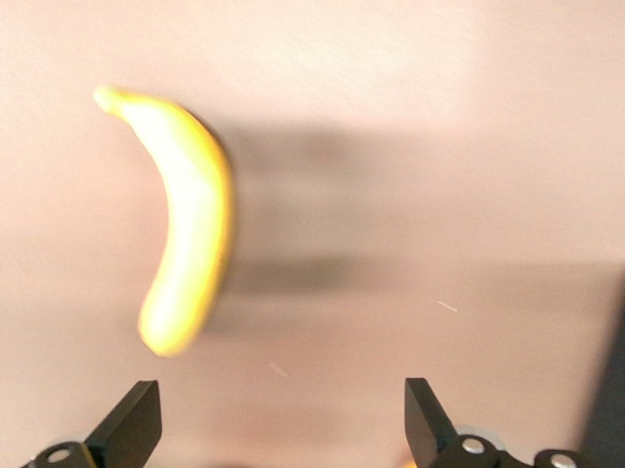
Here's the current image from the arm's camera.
- distance from camera to the banana near 184,222 (metres)? Roughly is fine. Digits only.
= 0.27
- What's the camera depth reading for the surface at 298,224 (metres)? Roughly is fine. Digits only.
= 0.31
- Does the gap between the lens and the surface at 619,213 exceed 0.5 meters? True or false?
= false
- Tell me how far into the scene the surface at 337,321 sits, measured from the camera. I need it in metres. Roughly is fine. Digits only.
= 0.33
- Give the 3D distance separating the surface at 619,213 and the banana near 184,222. I need it in metres. Roughly is fine. Digits only.
= 0.31
- Is the surface at 411,314 out past 0.8 meters from the camera? True or false?
= false
- Estimate the distance between the camera and the surface at 316,290. I need it in metres. Roughly is fine. Digits only.
= 0.32
